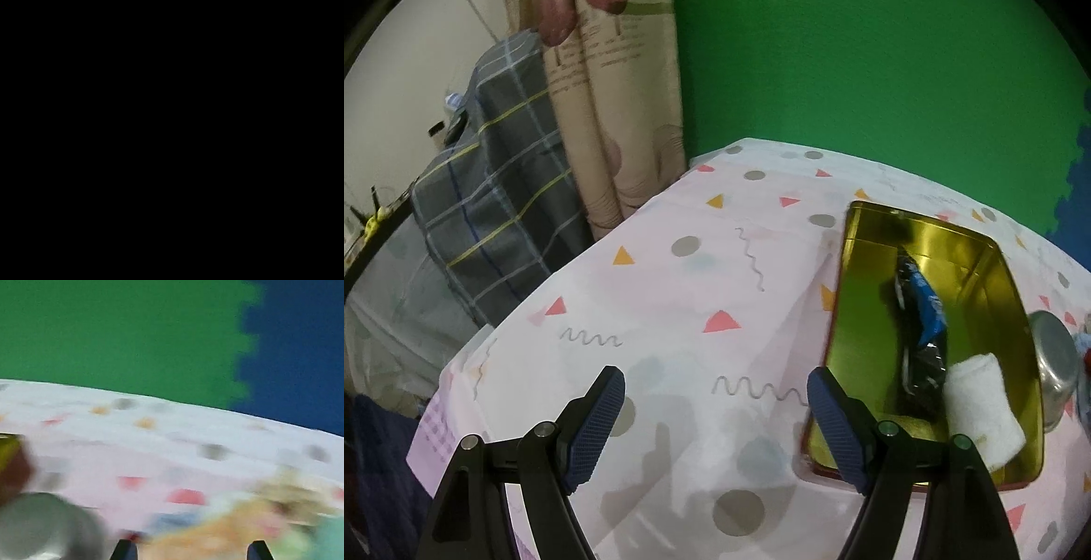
In this image, the depth of the upturned steel bowl near <45, 549> is roughly 19.6 cm.
Pixel <333, 449> is at a depth of 35.5 cm.
When pixel <97, 415> and pixel <204, 506> are compared by distance to the camera, the closer is pixel <204, 506>.
Pixel <324, 448> lies at a distance from the upturned steel bowl near <45, 549> of about 35.4 cm.
A string stretched from pixel <333, 449> to pixel <97, 382> would measure 39.4 cm.
Looking through the camera, pixel <324, 448> is about 35.7 cm away.
Pixel <97, 382> sits 50.0 cm from the camera.
Pixel <317, 484> lies at roughly 30.2 cm from the camera.
